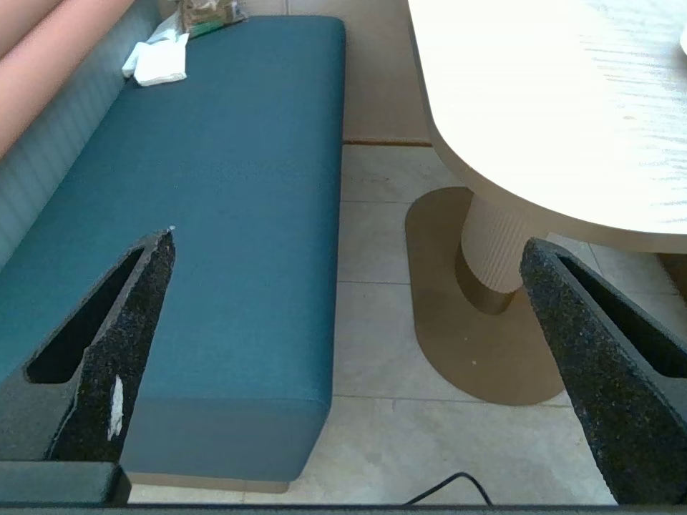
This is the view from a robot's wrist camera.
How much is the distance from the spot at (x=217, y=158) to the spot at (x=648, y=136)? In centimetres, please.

65.2 cm.

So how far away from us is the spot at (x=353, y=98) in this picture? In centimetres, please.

147.7 cm.

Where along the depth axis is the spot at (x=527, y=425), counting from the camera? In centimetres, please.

99.9 cm.

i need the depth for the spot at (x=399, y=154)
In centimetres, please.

158.0 cm.

